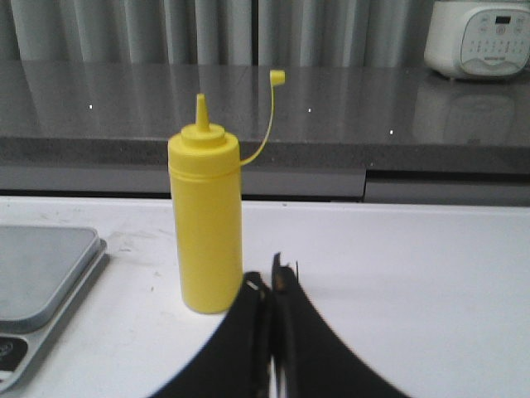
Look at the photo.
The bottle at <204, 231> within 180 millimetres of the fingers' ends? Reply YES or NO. NO.
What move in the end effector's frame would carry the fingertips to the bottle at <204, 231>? Left 55 millimetres, down 89 millimetres and forward 223 millimetres.
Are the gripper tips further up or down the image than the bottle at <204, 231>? Down.
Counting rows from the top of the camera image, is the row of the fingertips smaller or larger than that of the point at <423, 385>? Smaller.
